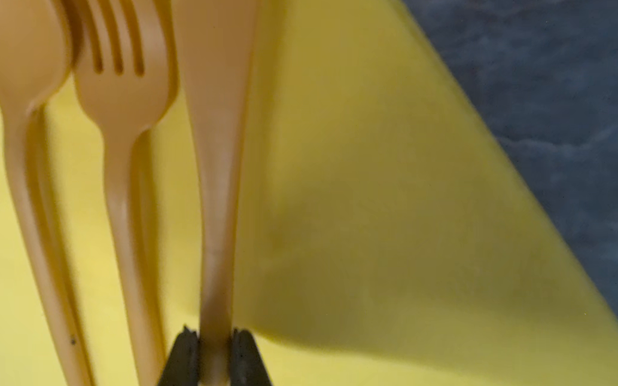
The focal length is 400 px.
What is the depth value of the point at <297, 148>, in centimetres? 8.1 centimetres.
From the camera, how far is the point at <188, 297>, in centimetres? 10.5 centimetres.
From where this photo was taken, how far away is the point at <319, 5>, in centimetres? 6.7 centimetres.
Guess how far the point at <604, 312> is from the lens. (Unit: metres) 0.094 metres.
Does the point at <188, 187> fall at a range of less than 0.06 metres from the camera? No.
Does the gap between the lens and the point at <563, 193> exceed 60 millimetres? Yes.
